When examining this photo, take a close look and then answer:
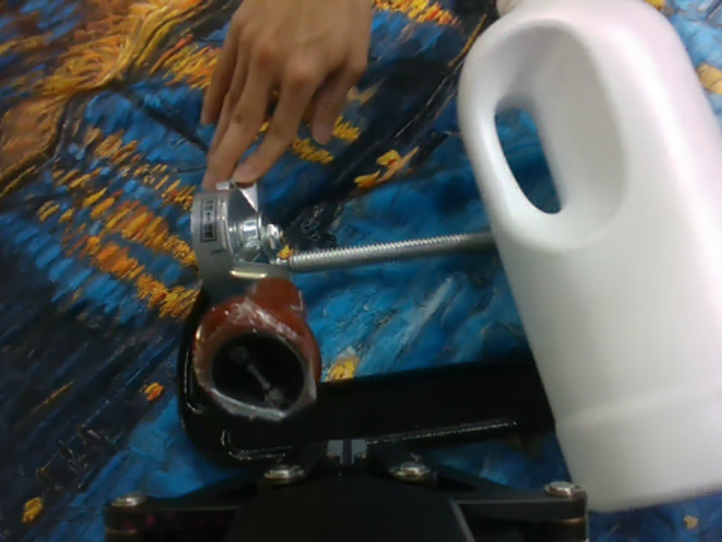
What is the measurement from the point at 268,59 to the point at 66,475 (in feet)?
0.97

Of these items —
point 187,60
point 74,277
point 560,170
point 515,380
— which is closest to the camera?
point 560,170

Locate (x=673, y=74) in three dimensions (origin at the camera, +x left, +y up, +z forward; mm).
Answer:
(-155, 97, 339)

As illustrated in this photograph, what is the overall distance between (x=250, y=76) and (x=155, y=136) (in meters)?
0.12

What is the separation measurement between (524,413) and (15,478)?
0.33 m

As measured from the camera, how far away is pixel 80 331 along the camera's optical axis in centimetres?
47.5

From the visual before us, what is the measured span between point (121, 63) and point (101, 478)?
0.33 m

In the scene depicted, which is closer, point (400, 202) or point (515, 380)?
point (515, 380)

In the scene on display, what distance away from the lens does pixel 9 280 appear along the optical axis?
50.4 centimetres

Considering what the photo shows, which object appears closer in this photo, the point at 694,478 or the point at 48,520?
the point at 694,478

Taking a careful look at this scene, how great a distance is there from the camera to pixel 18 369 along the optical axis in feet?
1.55

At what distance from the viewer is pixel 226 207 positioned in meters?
0.40

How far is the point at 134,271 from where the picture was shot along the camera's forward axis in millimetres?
486

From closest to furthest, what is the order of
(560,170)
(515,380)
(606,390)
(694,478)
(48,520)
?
(694,478) < (606,390) < (560,170) < (515,380) < (48,520)

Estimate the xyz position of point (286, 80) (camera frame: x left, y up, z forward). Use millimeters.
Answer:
(49, 124, 443)

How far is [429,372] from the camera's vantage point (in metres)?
0.41

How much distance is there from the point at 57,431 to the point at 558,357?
1.068ft

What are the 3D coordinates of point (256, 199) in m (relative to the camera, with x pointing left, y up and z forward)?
(0.073, 0.050, 0.472)

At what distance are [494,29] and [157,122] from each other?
285 mm

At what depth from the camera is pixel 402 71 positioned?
0.51 m

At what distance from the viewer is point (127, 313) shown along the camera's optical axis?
47.2 cm

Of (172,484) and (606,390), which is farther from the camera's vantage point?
(172,484)

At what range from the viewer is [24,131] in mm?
558
